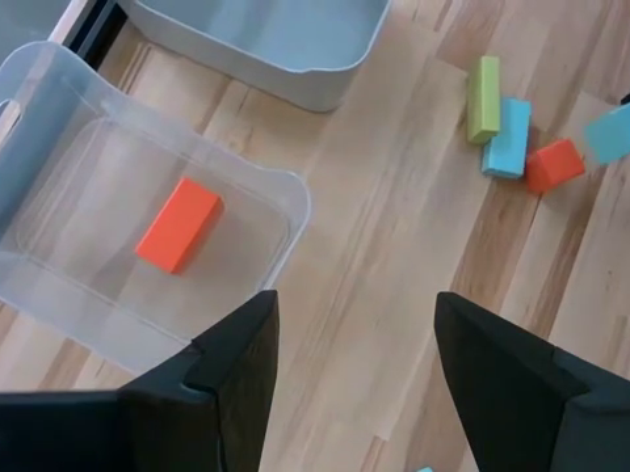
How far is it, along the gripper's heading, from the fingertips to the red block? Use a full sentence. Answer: In the gripper's forward direction, the gap from the tips to the red block measures 17.3 cm.
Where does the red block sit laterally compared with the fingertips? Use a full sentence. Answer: The left/right gap between the gripper fingers and the red block measures 11.0 cm left.
